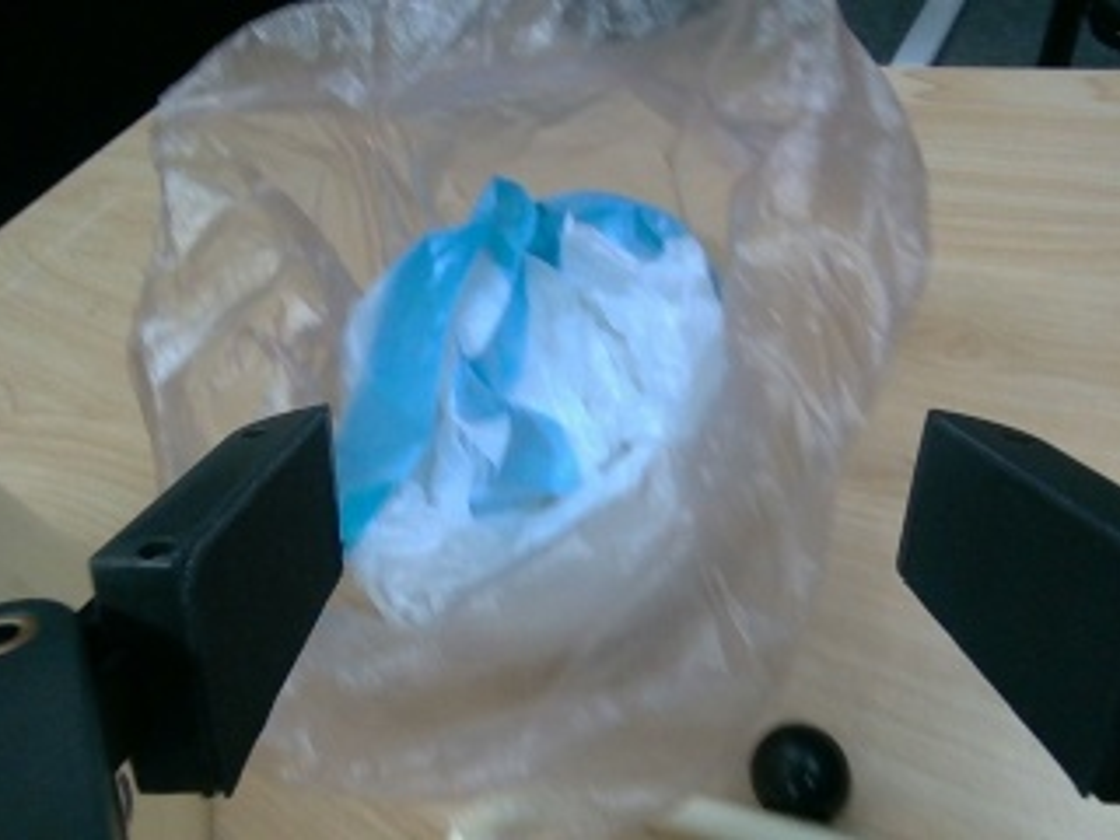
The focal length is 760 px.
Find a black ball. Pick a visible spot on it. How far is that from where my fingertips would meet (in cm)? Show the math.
Where the fingertips would meet: at (605, 463), depth ≈ 11.2 cm
Black ball: at (799, 768), depth ≈ 18.7 cm
Forward = object depth − fingertip depth = 18.7 − 11.2 = 7.5 cm
Right of the fingertips ≈ 5.4 cm
Down from the fingertips ≈ 8.0 cm
Straight-line distance = √(forward² + right² + down²) = √(7.5² + 5.4² + 8.0²) = 12.2 cm
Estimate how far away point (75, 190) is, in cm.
55.4
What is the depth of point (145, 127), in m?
0.597
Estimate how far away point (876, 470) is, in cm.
25.5
